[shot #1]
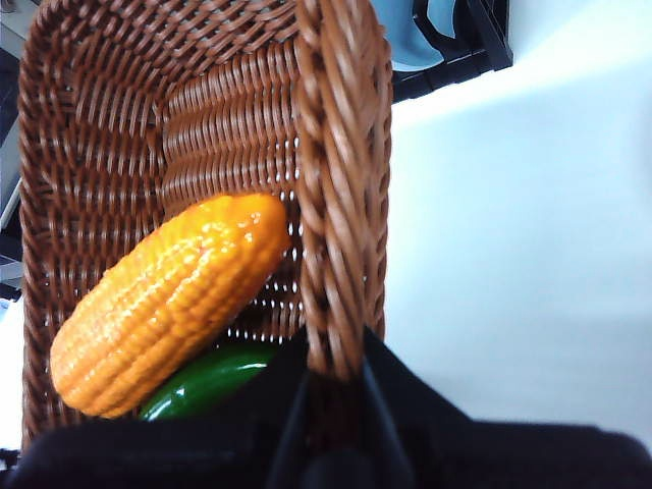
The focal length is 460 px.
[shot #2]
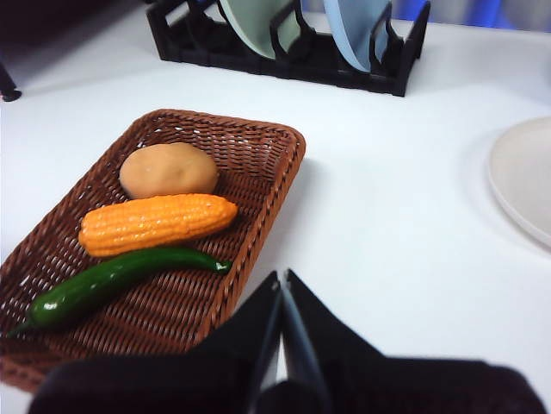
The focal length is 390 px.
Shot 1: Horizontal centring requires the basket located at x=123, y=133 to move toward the right.
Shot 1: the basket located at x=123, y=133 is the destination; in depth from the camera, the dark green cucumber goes farther
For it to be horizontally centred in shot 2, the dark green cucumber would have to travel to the right.
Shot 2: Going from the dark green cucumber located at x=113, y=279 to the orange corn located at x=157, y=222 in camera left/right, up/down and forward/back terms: 3 cm to the right, 5 cm up and 2 cm forward.
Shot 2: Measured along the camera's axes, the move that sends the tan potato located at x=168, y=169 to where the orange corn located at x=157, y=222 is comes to 0 cm to the left, 5 cm down and 2 cm back.
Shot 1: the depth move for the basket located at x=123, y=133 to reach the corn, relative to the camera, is closer
